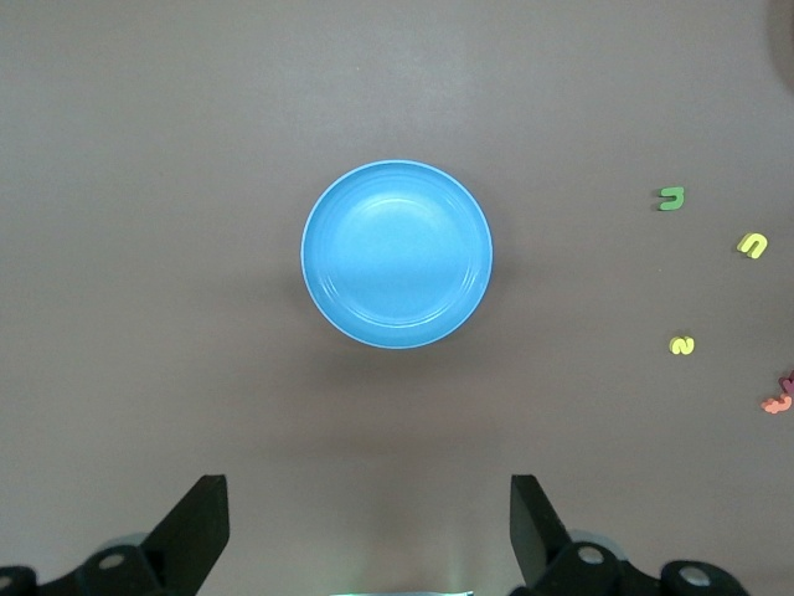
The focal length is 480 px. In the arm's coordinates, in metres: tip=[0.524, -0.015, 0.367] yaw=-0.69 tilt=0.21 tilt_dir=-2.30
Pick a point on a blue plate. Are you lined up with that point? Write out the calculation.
Blue plate: pixel (395, 251)
Where the gripper would land: (393, 261)
Offset right in the picture ≈ 0.002 m
Offset up in the picture ≈ 0.011 m
Picture right, in the arm's axes = (cos(yaw), sin(yaw)) = (cos(-0.69), sin(-0.69)) = (0.771, -0.637)
Picture up, in the arm's axes = (-sin(yaw), cos(yaw)) = (0.637, 0.771)
Move = offset right × picture right + offset up × picture up = 0.002 × (0.771, -0.637) + 0.011 × (0.637, 0.771) = (0.009, 0.007) m
Target = tip + move = (0.524, -0.015) + (0.009, 0.007) = (0.533, -0.008) m
Distance to move = √(0.009² + 0.007²) = 0.011 m
Lined up (within 0.02 m)? 0.011 < 0.02, so yes
